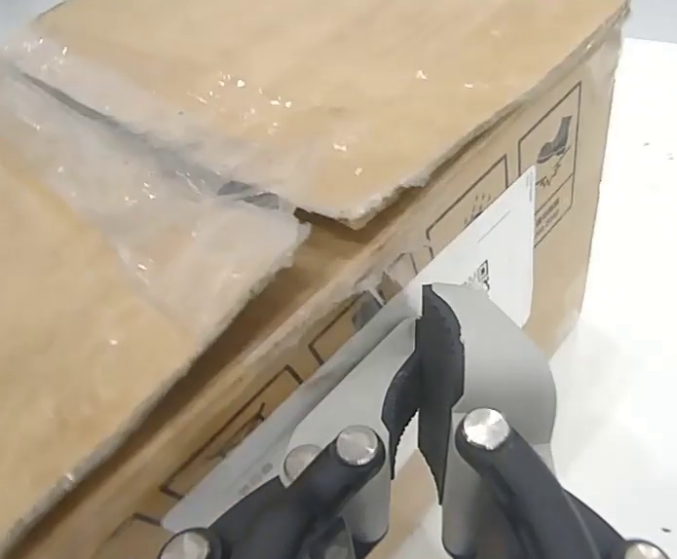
estimated depth of the point at [199, 446]: 10 centimeters
the point at [429, 192] or the point at [330, 85] farther away: the point at [330, 85]
the point at [174, 505] distance from viewpoint: 10 centimeters
